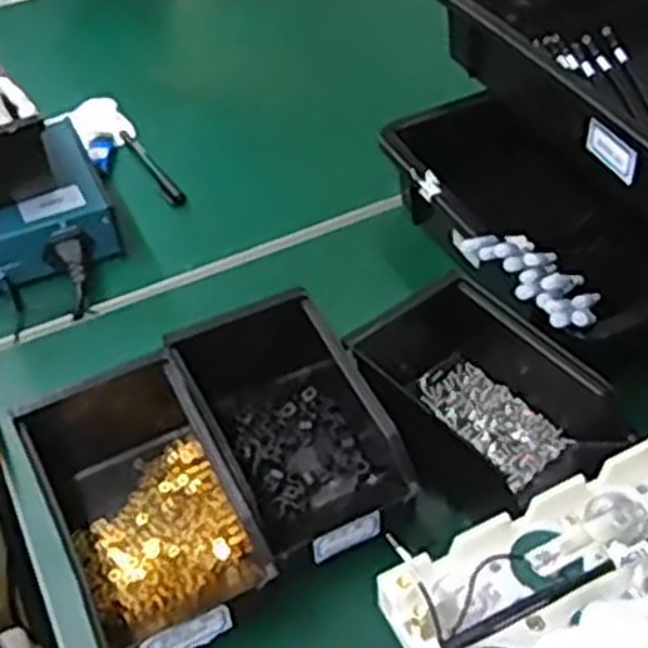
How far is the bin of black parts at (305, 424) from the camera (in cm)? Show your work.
Endpoints: (238, 310), (346, 524)
True span ≈ 15.8 cm
Span in the image = √((346 - 238)² + (524 - 310)²) = 240 px
Focal length ≈ 950 px
Depth = focal length × true span / span in the image = 950 × 15.8 / 240 = 62.5 cm
